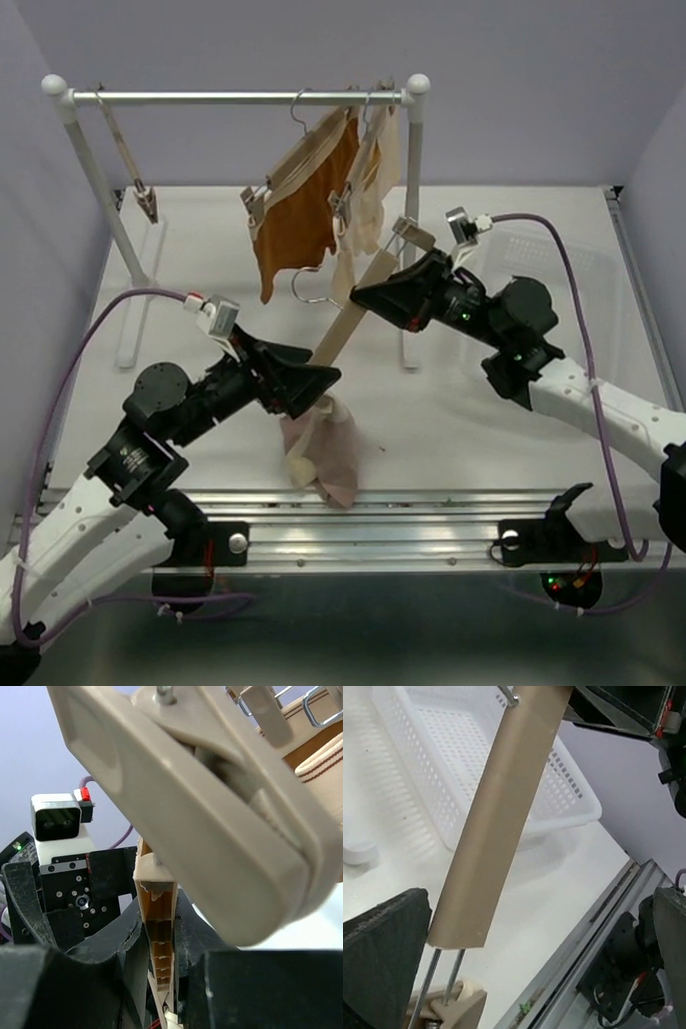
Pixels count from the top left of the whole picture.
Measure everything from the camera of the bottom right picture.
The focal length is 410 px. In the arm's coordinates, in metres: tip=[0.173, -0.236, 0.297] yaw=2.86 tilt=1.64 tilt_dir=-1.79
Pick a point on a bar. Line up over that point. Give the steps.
Bar: pixel (497, 792)
Going straight down, the gripper lands at: (491, 936)
Gap right in the picture ~ -0.026 m
Gap up in the picture ~ 0.033 m
Picture right, in the arm's axes = (cos(yaw), sin(yaw)) = (cos(2.86), sin(2.86)) = (-0.961, 0.278)
Picture up, in the arm's axes = (-sin(yaw), cos(yaw)) = (-0.278, -0.961)
Move = gap right * picture right + gap up * picture up = -0.026 * (-0.961, 0.278) + 0.033 * (-0.278, -0.961) = (0.016, -0.039) m
Target = tip + move = (0.173, -0.236) + (0.016, -0.039) = (0.189, -0.275) m
Length of the move = sqrt(0.016**2 + (-0.039)**2) = 0.042 m
Already lined up (within 0.02 m)? 0.042 >= 0.02, so no
